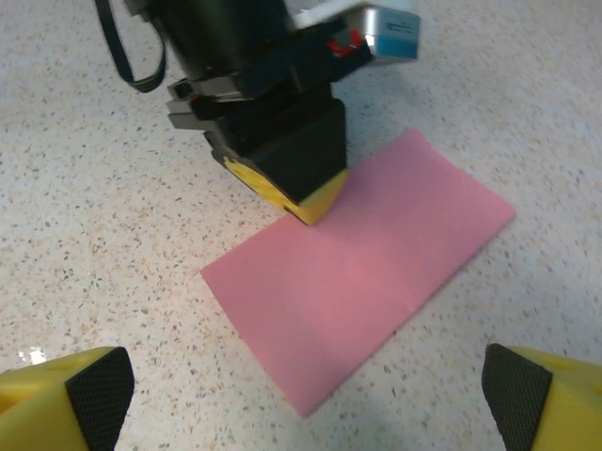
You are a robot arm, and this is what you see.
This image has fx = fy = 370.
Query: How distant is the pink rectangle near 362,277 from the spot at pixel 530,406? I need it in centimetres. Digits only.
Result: 15.3
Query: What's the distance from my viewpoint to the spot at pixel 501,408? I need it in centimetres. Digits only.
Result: 8.6
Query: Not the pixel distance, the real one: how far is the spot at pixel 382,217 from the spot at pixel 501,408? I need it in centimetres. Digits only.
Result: 17.1
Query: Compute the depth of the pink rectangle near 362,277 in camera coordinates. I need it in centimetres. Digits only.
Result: 22.7
